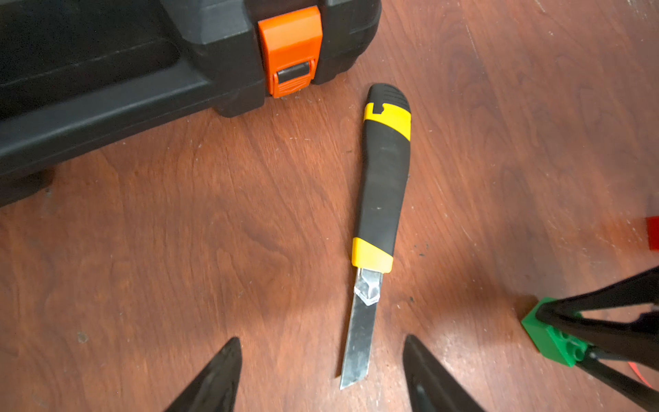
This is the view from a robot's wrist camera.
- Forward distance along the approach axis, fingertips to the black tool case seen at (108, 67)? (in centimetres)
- roughly 9.6 cm
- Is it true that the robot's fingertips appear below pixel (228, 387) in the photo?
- no
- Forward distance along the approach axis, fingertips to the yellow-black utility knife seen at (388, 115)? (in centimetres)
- roughly 13.4 cm
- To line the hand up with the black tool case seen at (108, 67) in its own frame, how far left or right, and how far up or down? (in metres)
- left by 0.128 m, up by 0.098 m
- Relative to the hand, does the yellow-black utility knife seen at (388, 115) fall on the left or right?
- right
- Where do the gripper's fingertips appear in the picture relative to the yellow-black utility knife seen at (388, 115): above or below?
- below
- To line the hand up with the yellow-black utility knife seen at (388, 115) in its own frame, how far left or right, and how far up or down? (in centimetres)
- right by 5.0 cm, up by 7.0 cm
